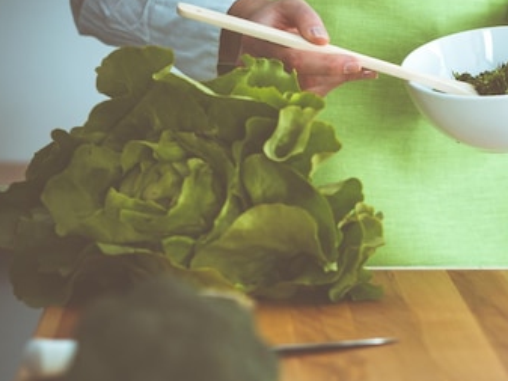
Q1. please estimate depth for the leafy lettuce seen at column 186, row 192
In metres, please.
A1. About 1.421 m from the camera.

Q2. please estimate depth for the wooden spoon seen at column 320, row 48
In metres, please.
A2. About 1.526 m from the camera.

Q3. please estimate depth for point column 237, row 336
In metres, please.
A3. About 1.129 m from the camera.

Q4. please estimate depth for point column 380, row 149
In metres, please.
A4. About 1.749 m from the camera.

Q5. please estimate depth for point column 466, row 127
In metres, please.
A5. About 1.535 m from the camera.

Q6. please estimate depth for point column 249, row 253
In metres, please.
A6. About 1.455 m from the camera.

